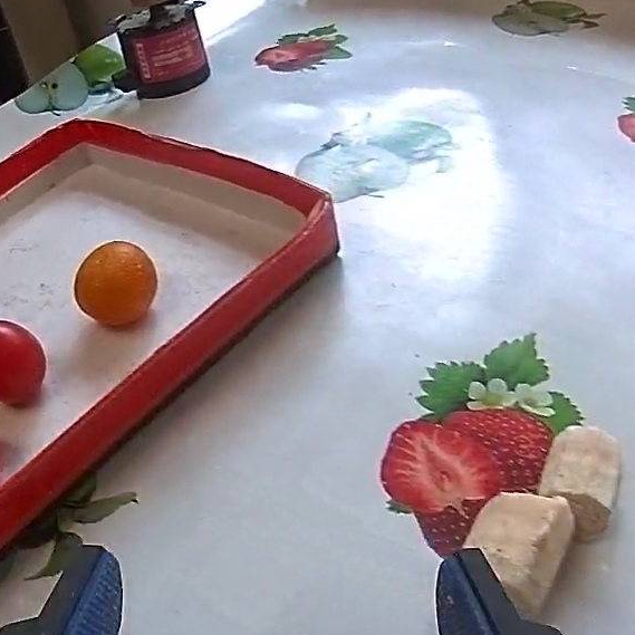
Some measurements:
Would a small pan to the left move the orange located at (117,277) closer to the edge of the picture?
no

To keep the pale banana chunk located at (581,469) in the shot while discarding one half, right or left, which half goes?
left

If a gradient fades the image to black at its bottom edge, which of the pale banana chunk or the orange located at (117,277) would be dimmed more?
the pale banana chunk

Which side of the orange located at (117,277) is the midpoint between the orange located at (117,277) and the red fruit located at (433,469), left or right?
right

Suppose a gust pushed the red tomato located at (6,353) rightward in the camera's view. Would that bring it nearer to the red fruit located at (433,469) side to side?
yes

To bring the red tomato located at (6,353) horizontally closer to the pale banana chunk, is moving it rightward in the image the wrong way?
no

